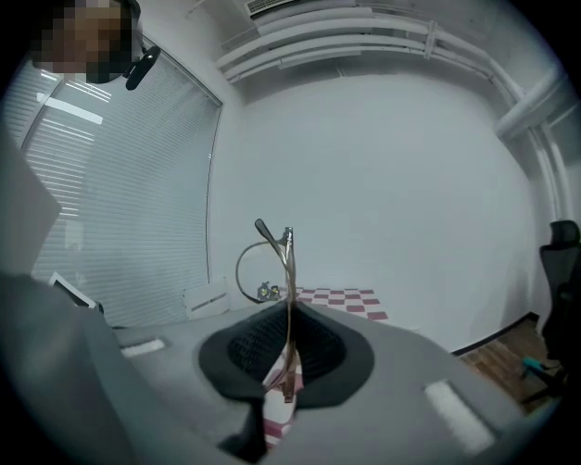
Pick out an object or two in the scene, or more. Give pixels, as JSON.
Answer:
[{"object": "glasses", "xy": [289, 259]}]

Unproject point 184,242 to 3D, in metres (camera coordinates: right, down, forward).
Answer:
(-0.615, 0.056, 0.703)

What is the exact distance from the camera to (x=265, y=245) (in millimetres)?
1027

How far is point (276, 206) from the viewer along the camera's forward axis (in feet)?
3.328

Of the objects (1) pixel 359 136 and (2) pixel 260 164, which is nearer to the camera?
(1) pixel 359 136

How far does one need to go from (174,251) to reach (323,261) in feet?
2.925

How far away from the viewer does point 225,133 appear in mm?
1000

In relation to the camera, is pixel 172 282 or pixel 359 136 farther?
pixel 359 136

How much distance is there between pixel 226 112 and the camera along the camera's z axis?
0.980 m

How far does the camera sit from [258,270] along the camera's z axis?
40.83 inches

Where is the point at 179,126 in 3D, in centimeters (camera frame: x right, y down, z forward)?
(-70.5, -67.3, 61.9)

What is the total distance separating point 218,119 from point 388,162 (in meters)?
1.375

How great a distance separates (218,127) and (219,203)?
654 millimetres

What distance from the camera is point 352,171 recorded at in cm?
84.3

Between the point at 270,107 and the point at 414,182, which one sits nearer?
the point at 414,182

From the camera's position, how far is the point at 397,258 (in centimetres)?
72.8

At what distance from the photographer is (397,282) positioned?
714 mm

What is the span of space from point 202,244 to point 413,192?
140.1 cm
